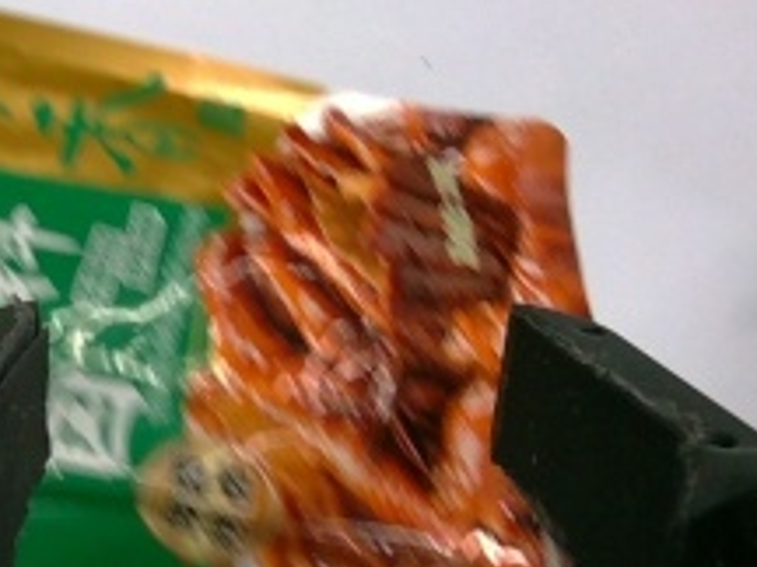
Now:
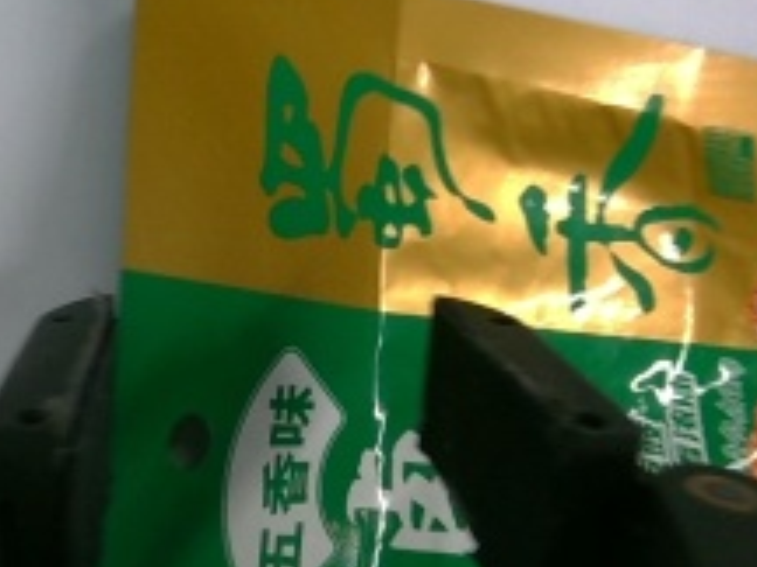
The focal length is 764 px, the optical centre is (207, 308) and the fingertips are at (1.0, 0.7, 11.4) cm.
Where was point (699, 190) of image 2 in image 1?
[188, 123]
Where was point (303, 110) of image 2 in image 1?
out of view
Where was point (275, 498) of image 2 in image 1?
out of view
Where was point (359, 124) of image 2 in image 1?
out of view
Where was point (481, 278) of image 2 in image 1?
out of view
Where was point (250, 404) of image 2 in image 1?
out of view
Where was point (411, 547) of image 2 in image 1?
out of view
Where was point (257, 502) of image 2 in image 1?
out of view
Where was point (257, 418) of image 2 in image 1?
out of view
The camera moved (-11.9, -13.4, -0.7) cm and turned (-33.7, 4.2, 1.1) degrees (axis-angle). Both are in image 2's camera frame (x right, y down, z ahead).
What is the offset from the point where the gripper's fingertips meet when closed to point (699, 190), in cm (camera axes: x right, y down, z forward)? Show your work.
Same point in image 1: (188, 123)
Lens distortion: small
Corrected for the turn = (188, 123) rotated by (33.7, -4.2, -1.1) degrees = (98, -523)
Shift in y = -523 - 190 = -713 px
Pixels from centre = -523 - 308 = -831 px
Depth = (focal length · move down - pixels from centre · move ahead) / shift = (764 · (-13.4) - (-831) · (-0.7)) / (-713) = (-10237.6 - 581.7) / (-713) = -10819.3 / (-713) = 15.2 cm
Right of the camera = (x - centre x) · depth / focal length = (699 - 207) · 15.2 / 764 = 9.8 cm
Down from the camera = (y - centre y) · depth / focal length = (190 - 308) · 15.2 / 764 = -2.3 cm
From the fingertips = (right, down, depth) - fingertips = (9.8, -2.3, 15.2) - (1.0, 0.7, 11.4) = (8.8, -3.0, 3.8) cm
Between the fingers? no
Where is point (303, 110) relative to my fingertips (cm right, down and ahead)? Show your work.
Same point in image 1: out of view, so can't triangulate
Estimated depth ≈ 12.6 cm
Right of the camera = (x - centre x) · depth / focal length = (303 - 207) · 12.6 / 764 = 1.6 cm
Down from the camera = (y - centre y) · depth / focal length = (110 - 308) · 12.6 / 764 = -3.3 cm
From the fingertips = (right, down, depth) - fingertips = (1.6, -3.3, 12.6) - (1.0, 0.7, 11.4) = (0.6, -4.0, 1.2) cm
Between the fingers? no
